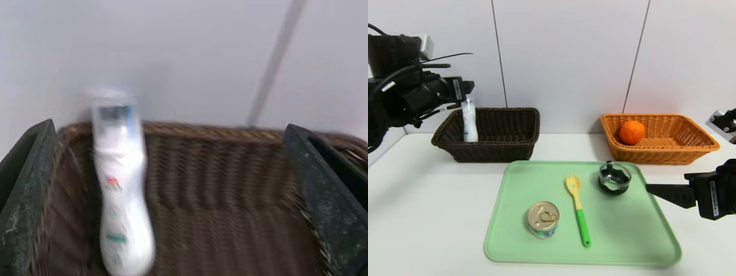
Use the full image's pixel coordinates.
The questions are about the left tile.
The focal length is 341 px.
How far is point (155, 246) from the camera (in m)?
0.342
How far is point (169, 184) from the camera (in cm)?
36.2
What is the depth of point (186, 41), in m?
0.263
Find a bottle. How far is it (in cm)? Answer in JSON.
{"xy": [121, 188], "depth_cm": 28.7}
